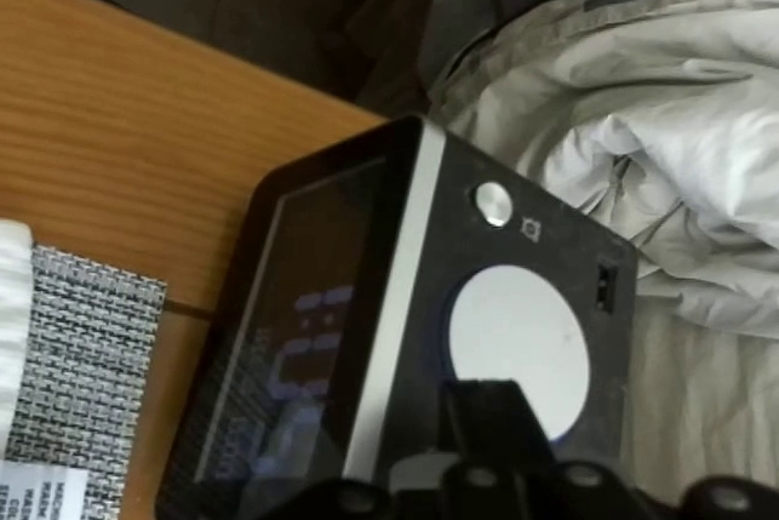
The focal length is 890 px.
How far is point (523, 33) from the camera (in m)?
0.573
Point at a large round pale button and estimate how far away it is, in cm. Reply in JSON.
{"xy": [514, 330], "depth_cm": 19.1}
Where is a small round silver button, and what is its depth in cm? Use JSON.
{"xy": [492, 199], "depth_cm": 19.9}
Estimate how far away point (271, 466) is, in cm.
18.3
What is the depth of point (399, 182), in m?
0.194
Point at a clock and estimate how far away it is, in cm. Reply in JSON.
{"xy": [422, 275], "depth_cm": 18.6}
